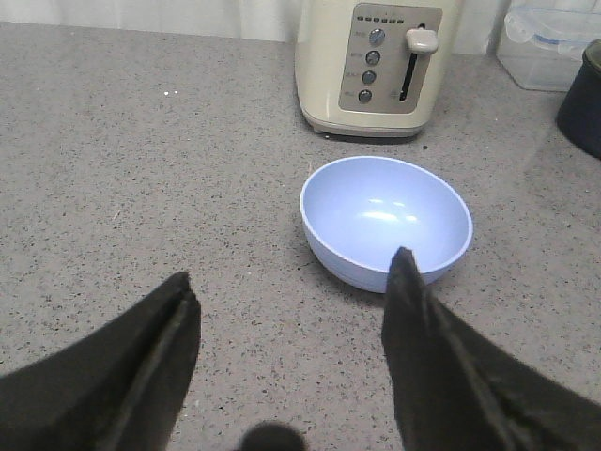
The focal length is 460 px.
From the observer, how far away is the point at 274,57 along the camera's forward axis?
0.67 m

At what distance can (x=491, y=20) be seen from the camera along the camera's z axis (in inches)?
27.72

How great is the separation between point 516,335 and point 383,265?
0.11 m

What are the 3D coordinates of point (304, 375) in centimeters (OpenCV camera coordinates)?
(0.2, 11.5, 31.1)

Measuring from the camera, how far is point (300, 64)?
1.803ft

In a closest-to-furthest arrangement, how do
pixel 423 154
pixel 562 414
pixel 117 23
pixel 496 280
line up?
1. pixel 562 414
2. pixel 496 280
3. pixel 423 154
4. pixel 117 23

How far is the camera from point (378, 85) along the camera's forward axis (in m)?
0.47

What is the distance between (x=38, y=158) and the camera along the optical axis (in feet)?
1.51

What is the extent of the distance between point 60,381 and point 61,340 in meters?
0.29

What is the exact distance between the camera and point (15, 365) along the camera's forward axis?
0.30 meters

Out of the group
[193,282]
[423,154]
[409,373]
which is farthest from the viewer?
[423,154]

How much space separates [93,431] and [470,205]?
439 mm

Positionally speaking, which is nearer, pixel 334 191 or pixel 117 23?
pixel 334 191

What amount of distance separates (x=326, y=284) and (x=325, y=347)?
5.7 cm

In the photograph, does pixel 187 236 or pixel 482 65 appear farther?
pixel 482 65

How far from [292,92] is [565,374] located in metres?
0.43

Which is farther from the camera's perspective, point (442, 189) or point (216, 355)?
point (442, 189)

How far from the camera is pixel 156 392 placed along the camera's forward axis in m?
0.09

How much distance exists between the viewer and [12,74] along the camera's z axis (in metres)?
0.58

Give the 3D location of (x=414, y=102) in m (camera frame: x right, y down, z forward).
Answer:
(0.119, -0.107, 0.487)

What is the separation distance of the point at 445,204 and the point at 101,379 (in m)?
0.35

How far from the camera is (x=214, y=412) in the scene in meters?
0.29

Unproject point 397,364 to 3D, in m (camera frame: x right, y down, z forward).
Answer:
(0.022, 0.037, 0.107)
